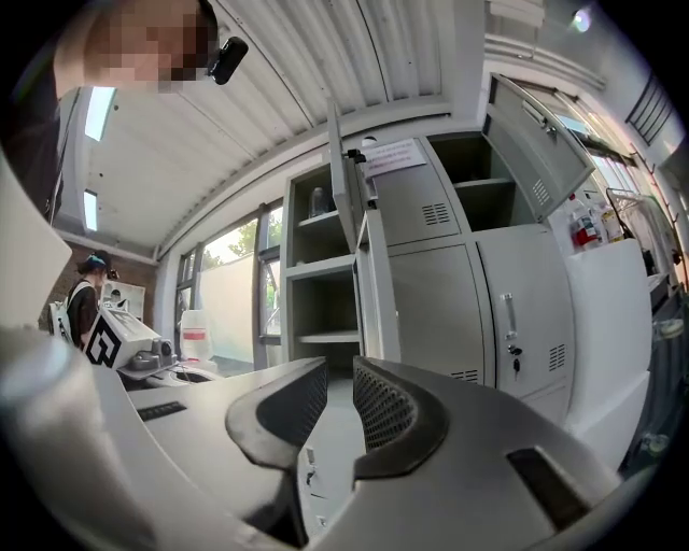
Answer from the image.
In this photo, of pixel 261,213 and pixel 312,297, the one closer to the camera is pixel 312,297.
In camera coordinates, pixel 243,182 has a depth of 1.52 meters.
As for pixel 331,183 and pixel 247,343, the farther away is pixel 247,343.
Pixel 329,213 lies at roughly 0.59 meters from the camera.
